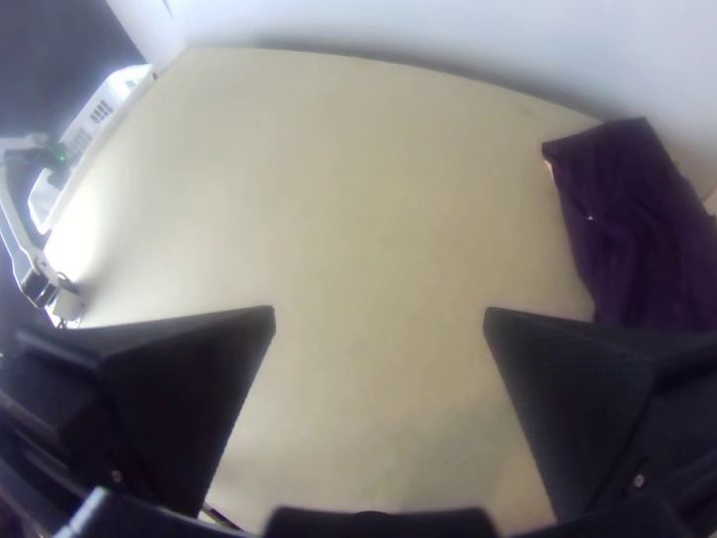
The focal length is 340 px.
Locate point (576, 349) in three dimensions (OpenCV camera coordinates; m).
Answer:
(0.045, 0.018, 0.060)

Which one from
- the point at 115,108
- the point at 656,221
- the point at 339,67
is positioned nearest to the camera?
the point at 656,221

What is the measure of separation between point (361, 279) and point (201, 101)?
1.740ft

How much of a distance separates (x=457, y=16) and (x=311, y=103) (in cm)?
36.5

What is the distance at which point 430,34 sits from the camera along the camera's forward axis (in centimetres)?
61.6

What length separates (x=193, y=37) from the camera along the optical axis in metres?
0.99

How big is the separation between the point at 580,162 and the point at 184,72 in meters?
0.87

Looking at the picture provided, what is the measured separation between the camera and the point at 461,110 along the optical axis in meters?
0.47

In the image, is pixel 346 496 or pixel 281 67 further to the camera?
pixel 281 67

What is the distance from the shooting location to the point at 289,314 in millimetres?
416

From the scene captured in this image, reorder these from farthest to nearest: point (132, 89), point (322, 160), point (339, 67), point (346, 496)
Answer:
point (132, 89) > point (339, 67) > point (322, 160) > point (346, 496)

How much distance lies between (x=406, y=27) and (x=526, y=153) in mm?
452

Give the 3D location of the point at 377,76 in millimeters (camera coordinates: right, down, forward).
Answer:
(30, -334, 528)

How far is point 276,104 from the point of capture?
549 mm

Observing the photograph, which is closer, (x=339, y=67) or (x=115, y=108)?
(x=339, y=67)

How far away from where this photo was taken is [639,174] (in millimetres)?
285

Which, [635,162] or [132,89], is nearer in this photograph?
[635,162]

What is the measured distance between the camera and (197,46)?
103.5 cm

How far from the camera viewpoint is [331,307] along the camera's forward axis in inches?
16.08

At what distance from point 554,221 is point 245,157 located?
1.552 feet

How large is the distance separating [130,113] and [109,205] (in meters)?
0.30

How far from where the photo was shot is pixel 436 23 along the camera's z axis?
0.58 m

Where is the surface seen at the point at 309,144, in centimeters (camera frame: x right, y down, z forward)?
(-7.8, -18.9, 49.9)
